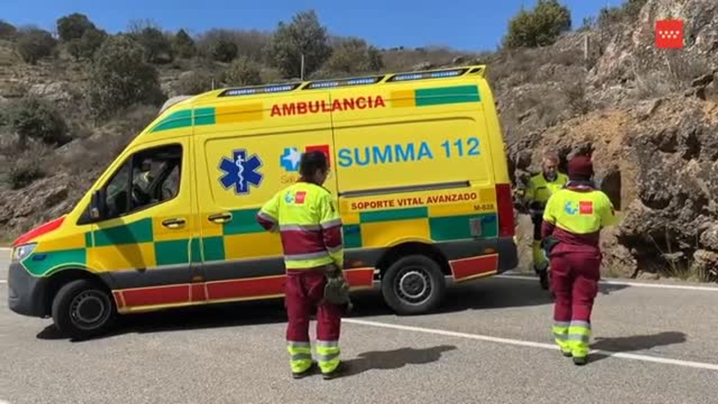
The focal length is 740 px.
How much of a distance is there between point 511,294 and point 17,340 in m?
5.65

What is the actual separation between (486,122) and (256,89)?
2502 millimetres

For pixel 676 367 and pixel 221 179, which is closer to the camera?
pixel 676 367

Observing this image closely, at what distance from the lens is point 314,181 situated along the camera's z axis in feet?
19.0

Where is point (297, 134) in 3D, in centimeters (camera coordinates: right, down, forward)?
(-66, -71, 779)

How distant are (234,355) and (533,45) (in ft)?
87.1

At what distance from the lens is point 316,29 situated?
52031 mm

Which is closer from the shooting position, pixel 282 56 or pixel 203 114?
pixel 203 114

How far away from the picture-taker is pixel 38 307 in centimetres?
764

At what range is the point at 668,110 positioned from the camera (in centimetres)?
1132

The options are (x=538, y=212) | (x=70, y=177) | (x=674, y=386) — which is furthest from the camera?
(x=70, y=177)

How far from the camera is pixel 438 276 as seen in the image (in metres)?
7.90

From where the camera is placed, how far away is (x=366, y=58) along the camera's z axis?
4912cm

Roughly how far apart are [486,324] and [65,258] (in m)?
4.36

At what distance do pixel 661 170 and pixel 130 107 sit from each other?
3587 centimetres

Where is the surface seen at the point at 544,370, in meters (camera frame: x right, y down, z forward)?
(1.45, 1.31, 5.76)

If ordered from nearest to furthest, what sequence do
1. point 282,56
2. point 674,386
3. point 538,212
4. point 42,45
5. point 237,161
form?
1. point 674,386
2. point 237,161
3. point 538,212
4. point 282,56
5. point 42,45

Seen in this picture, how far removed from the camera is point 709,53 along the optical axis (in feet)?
45.6

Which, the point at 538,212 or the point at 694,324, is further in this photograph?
the point at 538,212

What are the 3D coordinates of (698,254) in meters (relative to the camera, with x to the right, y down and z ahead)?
(4.62, 0.71, 10.01)

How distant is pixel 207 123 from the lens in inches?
306

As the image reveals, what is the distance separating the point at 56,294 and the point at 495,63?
2203 cm

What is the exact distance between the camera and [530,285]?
9.55m
